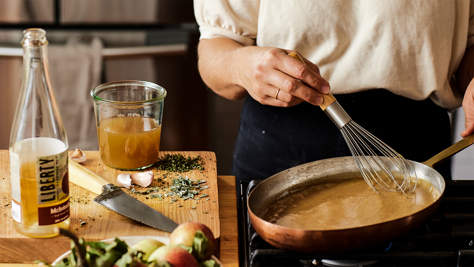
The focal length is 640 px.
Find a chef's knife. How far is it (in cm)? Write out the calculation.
Pixel: (118, 198)
Edges: (69, 167), (172, 231)
Size in the image = √((172 − 69)² + (231 − 167)²) = 121 px
Actual size ≈ 16.2 cm
Distance from the camera = focal length × actual size ÷ size in the image = 640 × 16.2 ÷ 121 = 85.7 cm
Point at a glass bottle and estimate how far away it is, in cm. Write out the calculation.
Pixel: (38, 148)
Edges: (33, 28), (41, 236)
Size in the image = √((41 − 33)² + (236 − 28)²) = 208 px
Actual size ≈ 24.5 cm
Distance from the camera = focal length × actual size ÷ size in the image = 640 × 24.5 ÷ 208 = 75.4 cm
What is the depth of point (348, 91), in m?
1.032
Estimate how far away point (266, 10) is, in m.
1.043
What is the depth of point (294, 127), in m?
1.114
